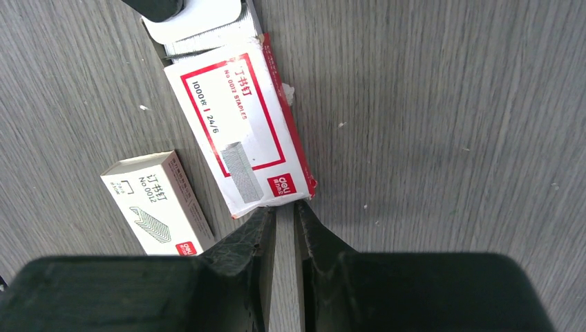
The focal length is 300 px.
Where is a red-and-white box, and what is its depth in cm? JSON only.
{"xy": [227, 84], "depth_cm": 10.6}
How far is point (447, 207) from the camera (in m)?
0.145
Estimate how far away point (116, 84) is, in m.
0.125
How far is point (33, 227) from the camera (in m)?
0.168
